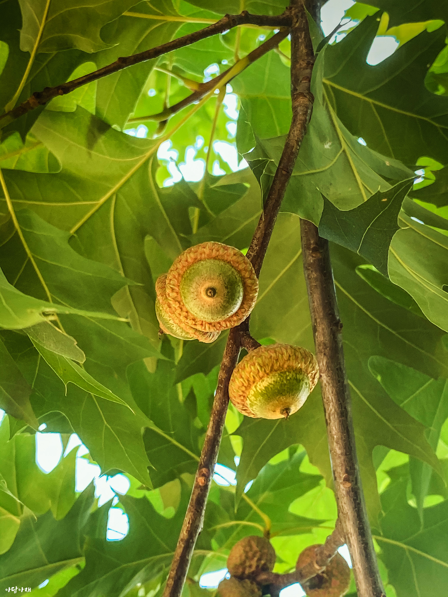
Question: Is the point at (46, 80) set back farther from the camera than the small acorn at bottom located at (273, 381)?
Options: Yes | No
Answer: Yes

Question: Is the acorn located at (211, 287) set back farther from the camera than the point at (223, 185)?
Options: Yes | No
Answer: No

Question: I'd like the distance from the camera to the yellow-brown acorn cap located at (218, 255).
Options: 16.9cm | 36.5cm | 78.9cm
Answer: 16.9cm

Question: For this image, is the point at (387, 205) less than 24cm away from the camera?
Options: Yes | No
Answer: Yes

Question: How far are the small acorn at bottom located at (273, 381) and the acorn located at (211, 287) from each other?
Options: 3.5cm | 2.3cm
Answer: 2.3cm

